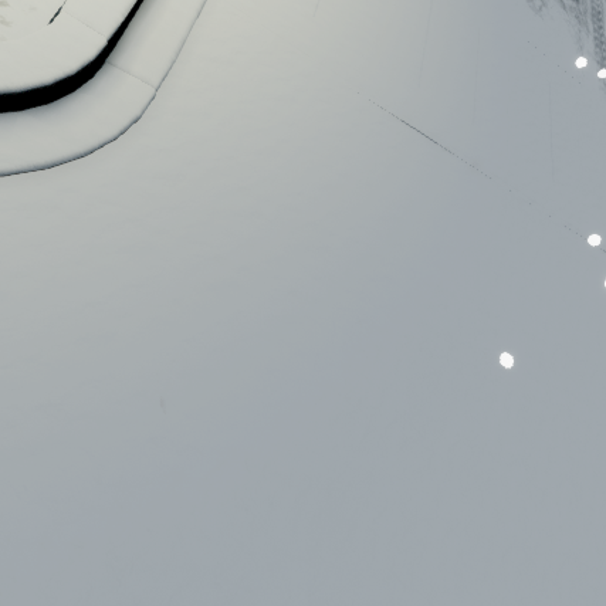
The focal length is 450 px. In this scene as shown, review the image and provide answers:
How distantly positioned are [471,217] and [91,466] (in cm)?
413

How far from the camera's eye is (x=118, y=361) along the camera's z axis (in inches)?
109

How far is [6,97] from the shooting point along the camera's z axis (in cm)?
261

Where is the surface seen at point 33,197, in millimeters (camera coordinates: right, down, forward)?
(-1696, -664, 2744)

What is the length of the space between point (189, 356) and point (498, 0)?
23.0ft

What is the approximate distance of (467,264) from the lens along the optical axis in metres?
4.56

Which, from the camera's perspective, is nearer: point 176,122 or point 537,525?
point 176,122

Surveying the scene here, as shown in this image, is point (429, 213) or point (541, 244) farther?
point (541, 244)

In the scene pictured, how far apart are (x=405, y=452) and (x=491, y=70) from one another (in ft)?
16.6

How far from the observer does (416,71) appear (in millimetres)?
5052

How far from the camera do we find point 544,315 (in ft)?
16.2

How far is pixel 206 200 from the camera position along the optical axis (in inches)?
131

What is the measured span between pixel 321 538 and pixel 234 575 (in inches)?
24.5

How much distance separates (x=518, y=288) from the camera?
191 inches

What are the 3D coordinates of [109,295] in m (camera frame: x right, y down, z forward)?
(-1.23, -0.05, 2.83)

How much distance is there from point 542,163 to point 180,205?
15.8ft

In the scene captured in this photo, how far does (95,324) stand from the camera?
2752mm

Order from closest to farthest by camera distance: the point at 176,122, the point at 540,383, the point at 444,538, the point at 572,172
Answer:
the point at 176,122 → the point at 444,538 → the point at 540,383 → the point at 572,172

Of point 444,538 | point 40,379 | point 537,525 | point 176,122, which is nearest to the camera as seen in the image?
point 40,379

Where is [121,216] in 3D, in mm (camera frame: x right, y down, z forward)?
(-1233, -592, 2991)

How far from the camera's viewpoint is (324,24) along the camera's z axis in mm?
4498

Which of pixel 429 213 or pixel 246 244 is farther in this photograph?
pixel 429 213

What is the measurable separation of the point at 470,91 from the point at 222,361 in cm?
463
